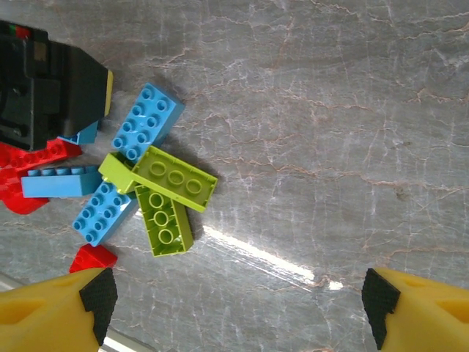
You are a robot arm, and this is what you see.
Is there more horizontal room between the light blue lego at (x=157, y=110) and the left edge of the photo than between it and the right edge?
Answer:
no
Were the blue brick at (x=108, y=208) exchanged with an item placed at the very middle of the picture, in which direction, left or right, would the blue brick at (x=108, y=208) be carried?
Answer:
right
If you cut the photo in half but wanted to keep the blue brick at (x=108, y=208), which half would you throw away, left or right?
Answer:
right
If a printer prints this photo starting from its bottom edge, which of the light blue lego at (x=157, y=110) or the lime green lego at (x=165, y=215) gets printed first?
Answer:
the lime green lego
